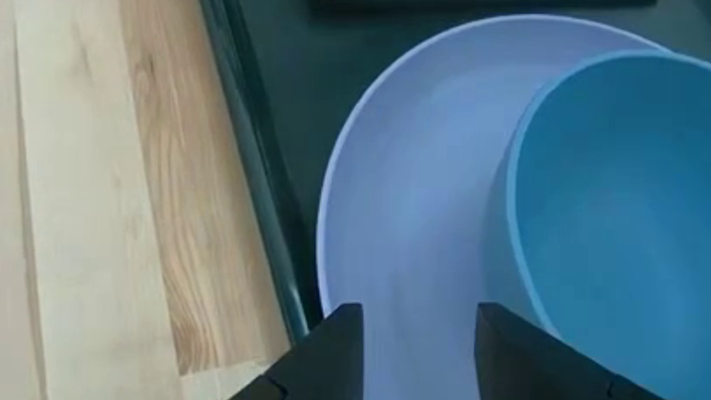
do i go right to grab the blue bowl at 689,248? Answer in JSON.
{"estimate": true}
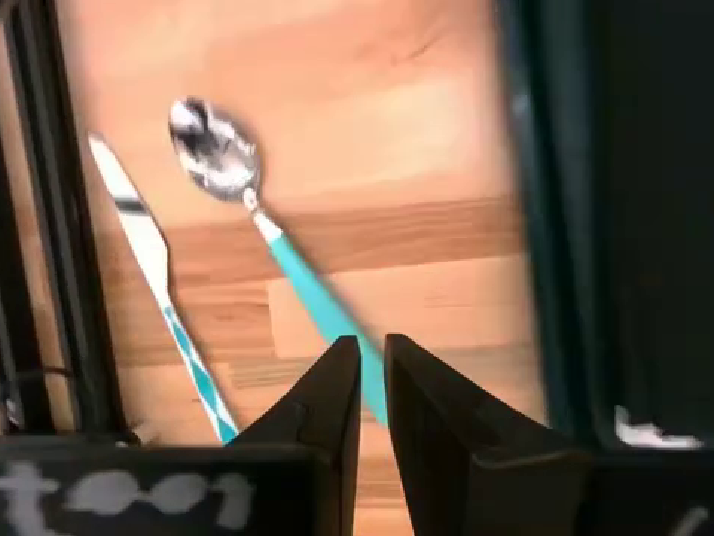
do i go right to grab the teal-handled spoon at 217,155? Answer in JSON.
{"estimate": false}
